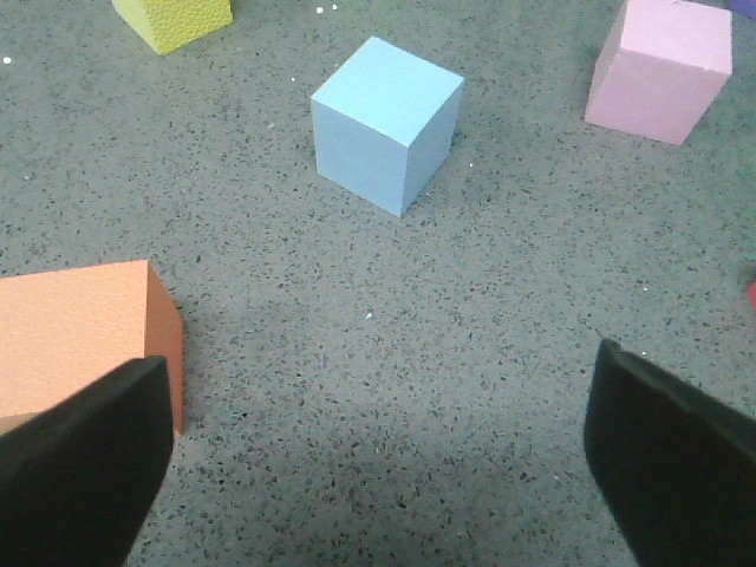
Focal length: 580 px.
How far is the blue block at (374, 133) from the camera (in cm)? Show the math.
True size: about 8.2 cm
Endpoints: (346, 187), (416, 57)
Size in the image = sqrt((416 - 346)^2 + (187 - 57)^2) = 148 px
Distance = focal length * true size / size in the image = 580 * 8.2 / 148 = 32.1 cm
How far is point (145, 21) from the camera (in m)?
0.378
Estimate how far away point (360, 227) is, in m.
0.331
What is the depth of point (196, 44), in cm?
40.6
